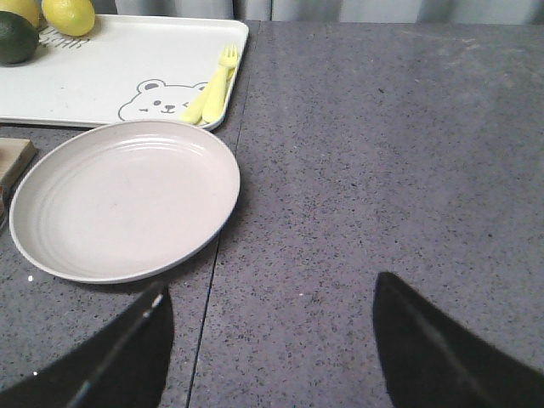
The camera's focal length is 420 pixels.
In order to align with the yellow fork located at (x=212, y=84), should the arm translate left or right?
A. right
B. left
B. left
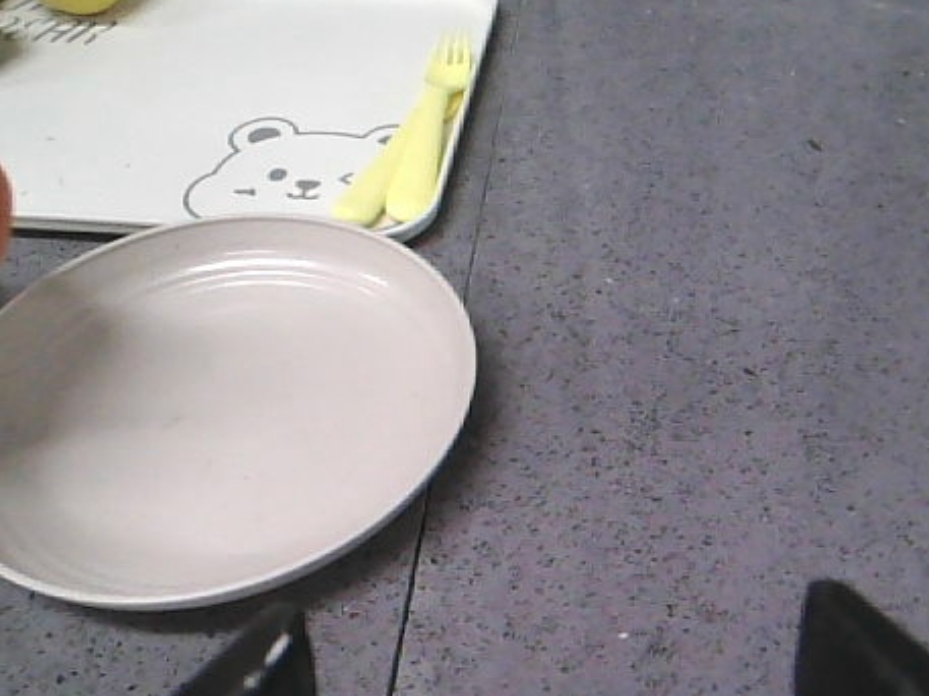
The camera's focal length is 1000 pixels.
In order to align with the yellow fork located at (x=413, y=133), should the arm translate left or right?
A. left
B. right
A. left
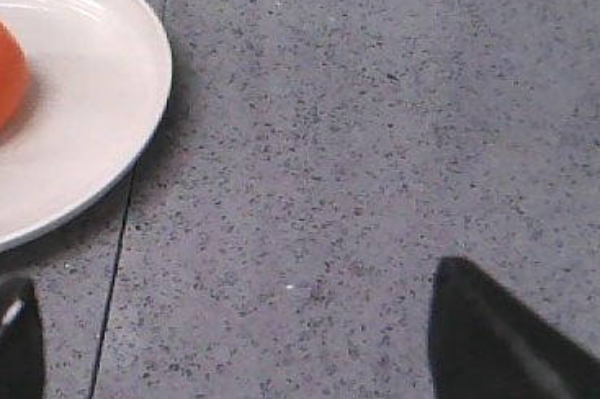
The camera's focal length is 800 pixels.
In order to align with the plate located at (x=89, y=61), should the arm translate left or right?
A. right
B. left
B. left
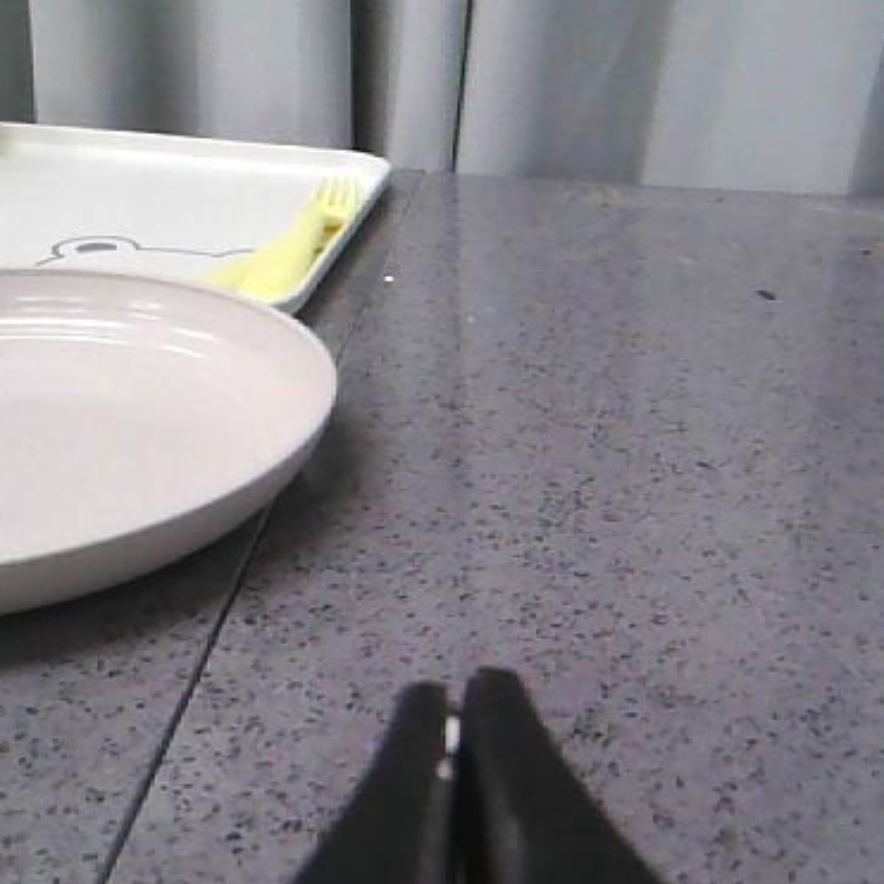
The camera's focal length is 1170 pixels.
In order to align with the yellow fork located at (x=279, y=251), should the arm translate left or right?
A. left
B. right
A. left
